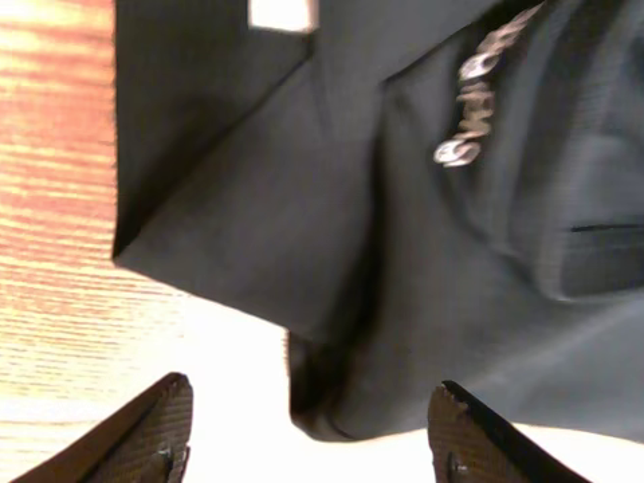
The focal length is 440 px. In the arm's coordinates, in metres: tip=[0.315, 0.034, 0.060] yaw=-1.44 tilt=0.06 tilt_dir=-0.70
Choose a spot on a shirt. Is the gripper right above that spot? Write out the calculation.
Shirt: at (421, 269)
Where the gripper would land: (304, 261)
Error right in the image: about 0.042 m
Error up in the image: about -0.003 m
Image right, in the arm's axes = (cos(yaw), sin(yaw)) = (cos(-1.44), sin(-1.44)) = (0.130, -0.991)
Image up, in the arm's axes = (-sin(yaw), cos(yaw)) = (0.991, 0.130)
Move = error right * image right + error up * image up = 0.042 * (0.130, -0.991) + (-0.003) * (0.991, 0.130) = (0.002, -0.042) m
Target = tip + move = (0.315, 0.034) + (0.002, -0.042) = (0.317, -0.008) m
Length of the move = sqrt(0.002^2 + (-0.042)^2) = 0.042 m
Lined up (within 0.02 m)? 0.042 >= 0.02, so no
